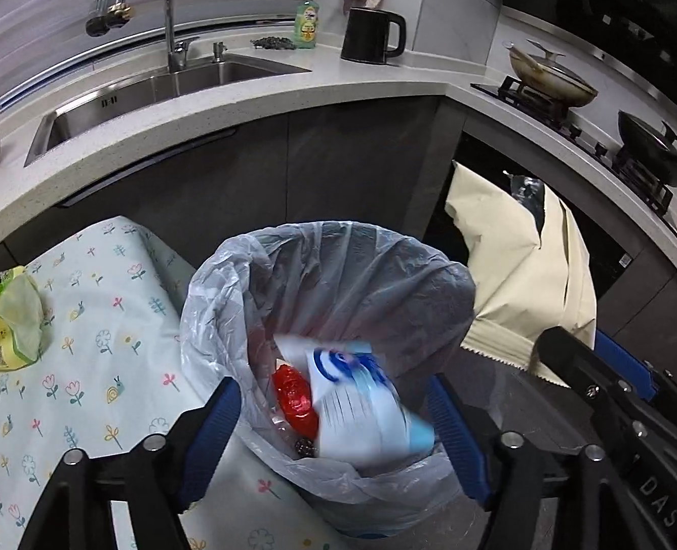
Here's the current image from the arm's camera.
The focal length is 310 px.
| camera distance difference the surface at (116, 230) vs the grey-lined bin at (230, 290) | 0.054 metres |
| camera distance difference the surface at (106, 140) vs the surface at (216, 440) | 0.216 metres |
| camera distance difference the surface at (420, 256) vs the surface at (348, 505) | 0.145 metres |
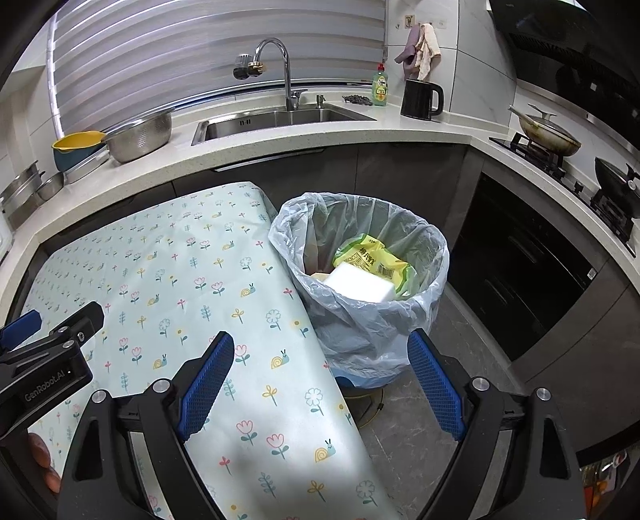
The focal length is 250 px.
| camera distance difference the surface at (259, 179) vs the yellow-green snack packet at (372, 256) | 0.162 metres |
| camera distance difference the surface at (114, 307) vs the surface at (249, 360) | 0.036 metres |
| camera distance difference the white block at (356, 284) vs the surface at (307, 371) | 0.134 metres |
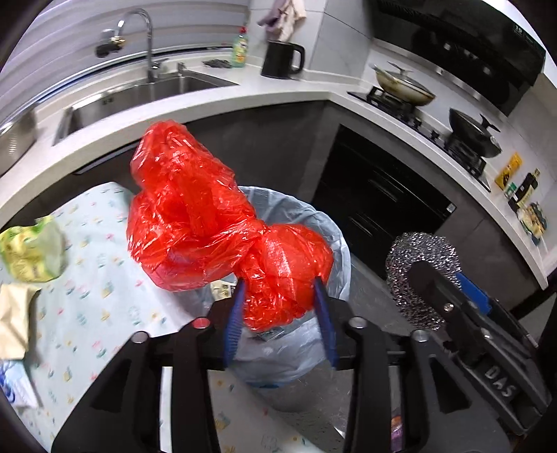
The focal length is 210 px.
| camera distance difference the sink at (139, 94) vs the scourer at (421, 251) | 0.479 metres |
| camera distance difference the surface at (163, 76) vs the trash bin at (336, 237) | 0.341 metres |
